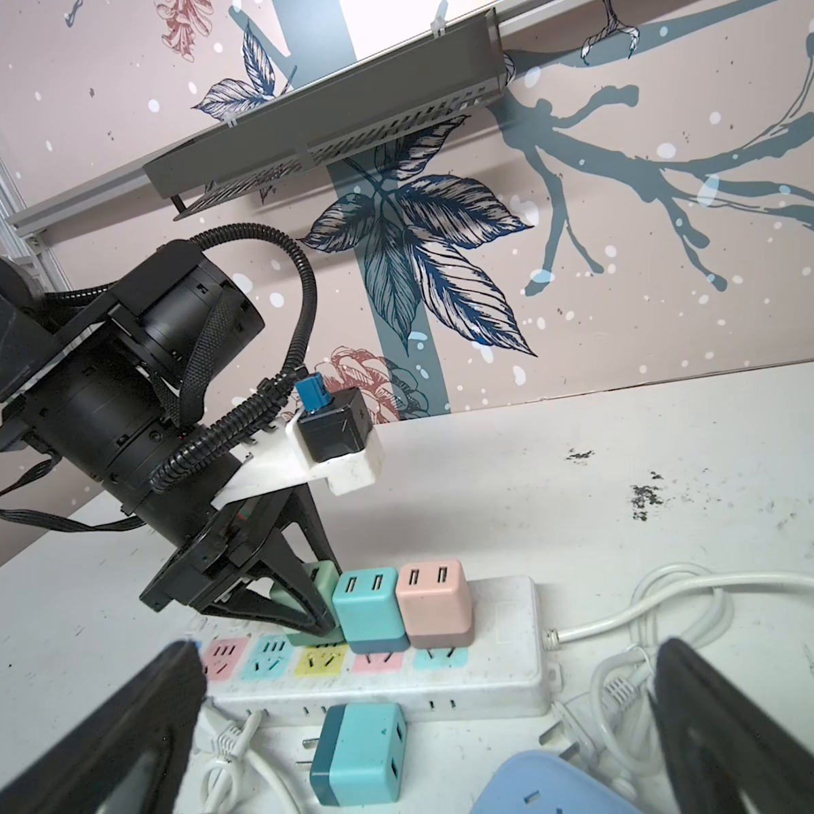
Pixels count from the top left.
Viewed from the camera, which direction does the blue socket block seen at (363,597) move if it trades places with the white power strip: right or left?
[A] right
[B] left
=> [A] right
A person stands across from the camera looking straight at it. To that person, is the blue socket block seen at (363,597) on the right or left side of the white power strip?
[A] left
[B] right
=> [B] right
